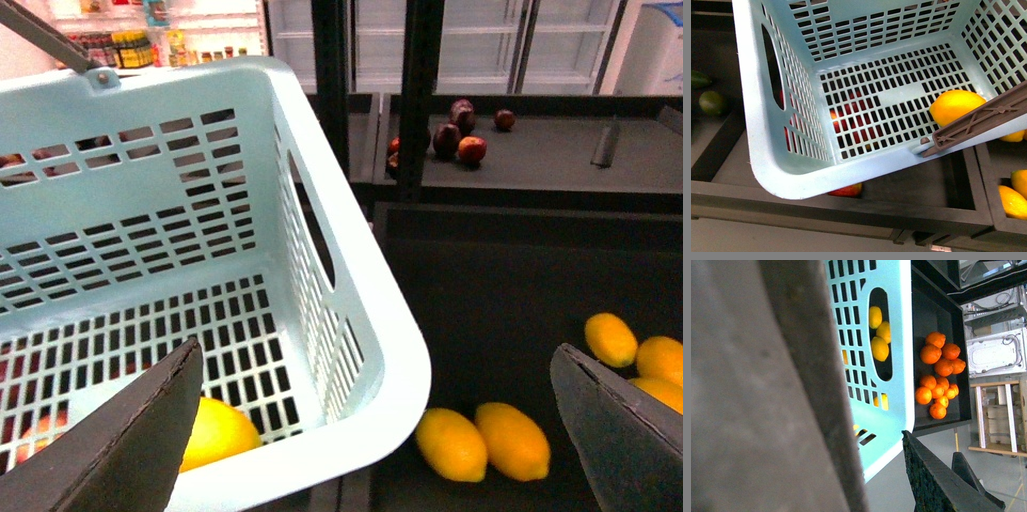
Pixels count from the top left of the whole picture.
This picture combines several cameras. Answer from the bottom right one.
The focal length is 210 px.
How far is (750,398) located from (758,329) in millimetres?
27

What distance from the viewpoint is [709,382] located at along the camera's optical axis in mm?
65

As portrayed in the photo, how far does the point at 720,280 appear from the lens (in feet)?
0.23

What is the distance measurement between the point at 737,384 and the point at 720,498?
1.38 inches

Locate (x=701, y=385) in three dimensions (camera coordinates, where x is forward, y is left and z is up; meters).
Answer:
(0.063, 0.048, 0.001)

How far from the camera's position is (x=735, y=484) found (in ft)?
0.21

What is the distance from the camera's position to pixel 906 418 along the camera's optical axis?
0.847ft

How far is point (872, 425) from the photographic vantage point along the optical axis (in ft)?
0.94

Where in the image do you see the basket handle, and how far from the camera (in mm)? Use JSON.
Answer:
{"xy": [905, 360], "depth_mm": 238}

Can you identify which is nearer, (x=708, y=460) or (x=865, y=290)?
(x=708, y=460)

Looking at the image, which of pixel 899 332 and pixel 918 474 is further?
pixel 899 332

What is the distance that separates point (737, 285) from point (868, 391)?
0.25m

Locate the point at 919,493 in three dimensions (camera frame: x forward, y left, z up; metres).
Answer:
(0.080, -0.023, -0.040)

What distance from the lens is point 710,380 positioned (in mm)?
65

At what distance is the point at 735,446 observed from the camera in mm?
67

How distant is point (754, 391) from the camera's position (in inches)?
2.94

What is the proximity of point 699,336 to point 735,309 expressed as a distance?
1.5 centimetres

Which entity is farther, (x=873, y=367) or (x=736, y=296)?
(x=873, y=367)
